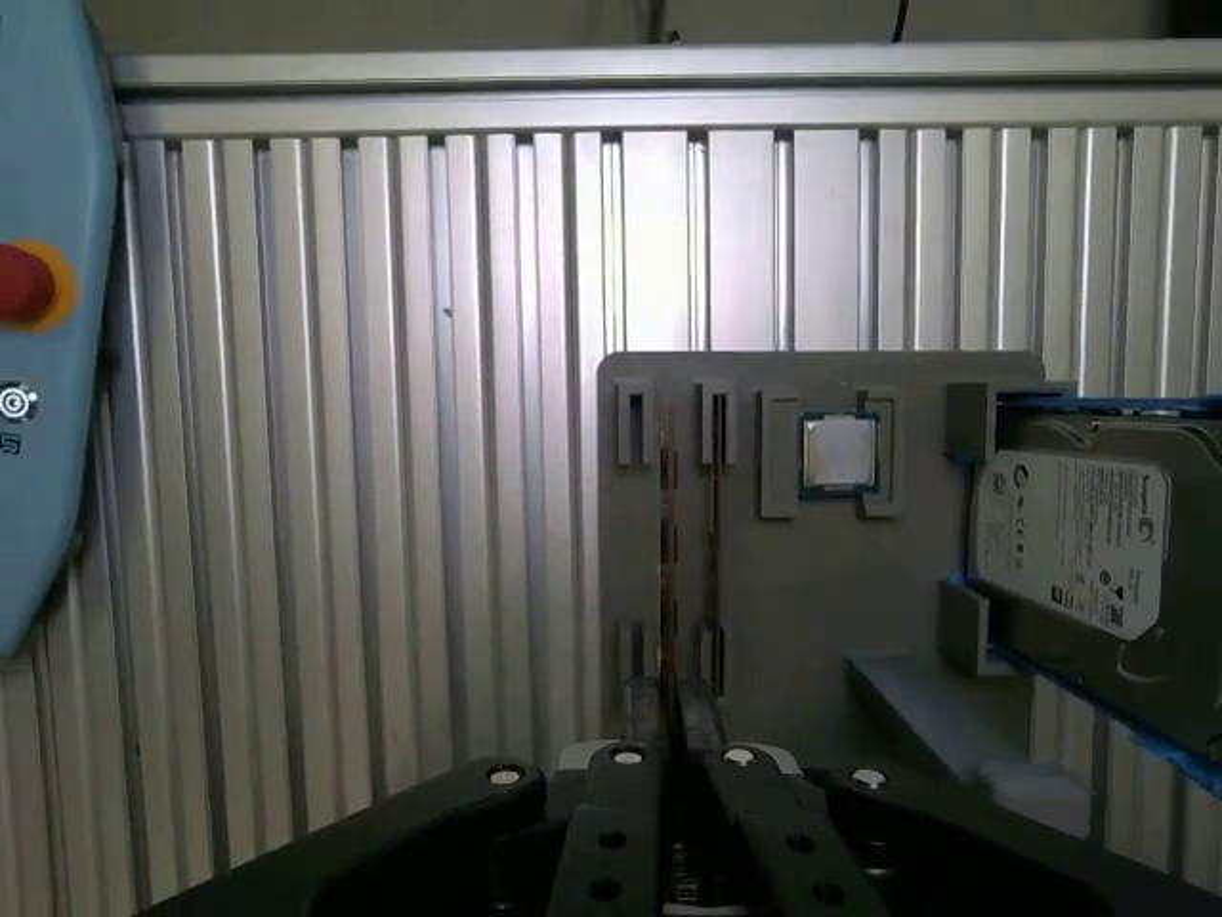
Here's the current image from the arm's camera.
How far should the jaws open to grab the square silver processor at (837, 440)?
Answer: Something like 0.033 m.
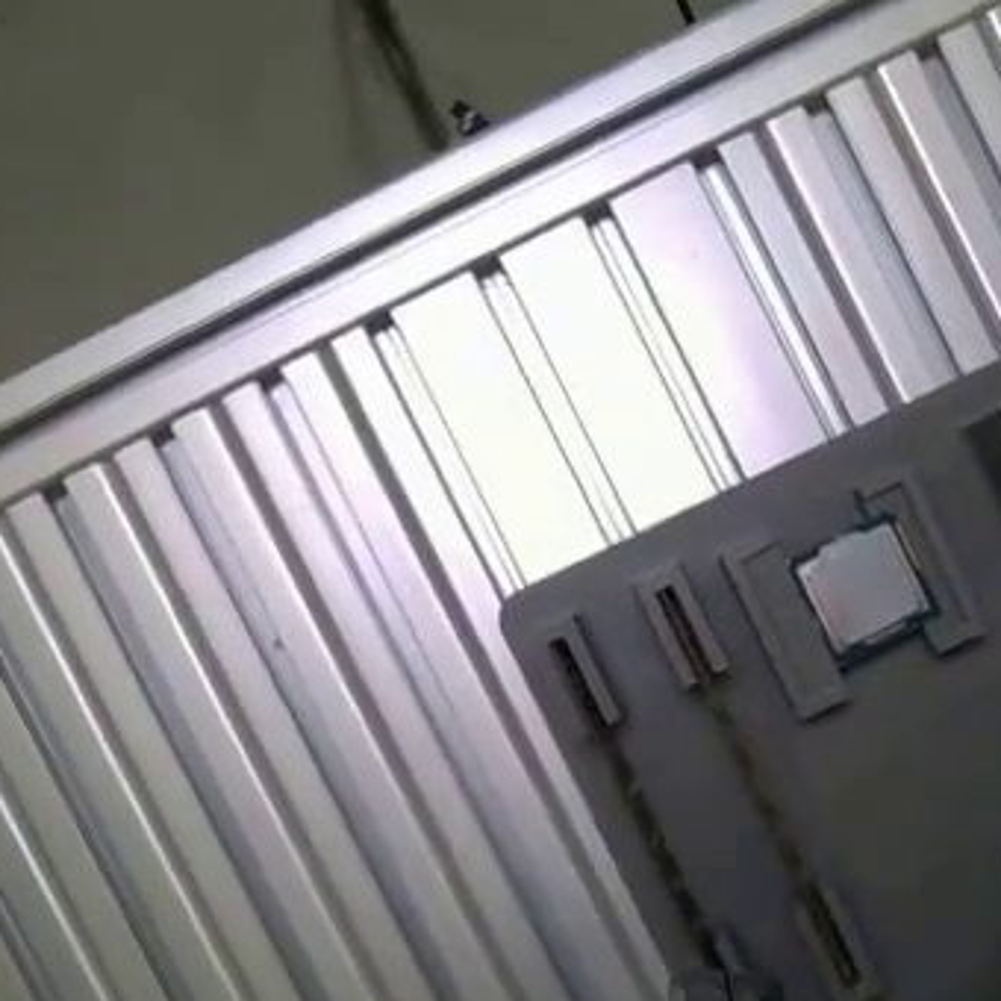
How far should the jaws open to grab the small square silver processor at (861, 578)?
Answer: Something like 0.033 m.
